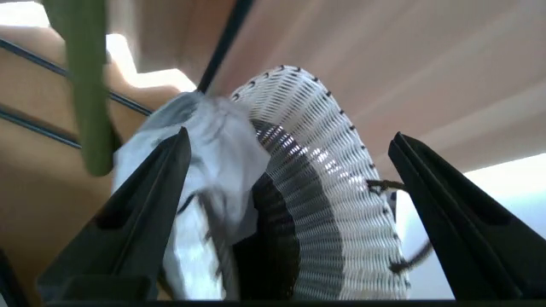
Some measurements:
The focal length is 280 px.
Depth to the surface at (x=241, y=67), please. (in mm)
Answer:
732
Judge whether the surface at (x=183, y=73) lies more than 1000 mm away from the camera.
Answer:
No
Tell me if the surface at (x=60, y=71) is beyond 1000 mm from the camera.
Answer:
No
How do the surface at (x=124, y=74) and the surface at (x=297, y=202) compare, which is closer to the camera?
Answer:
surface at (x=297, y=202)
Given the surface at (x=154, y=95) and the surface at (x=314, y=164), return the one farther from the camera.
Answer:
surface at (x=154, y=95)
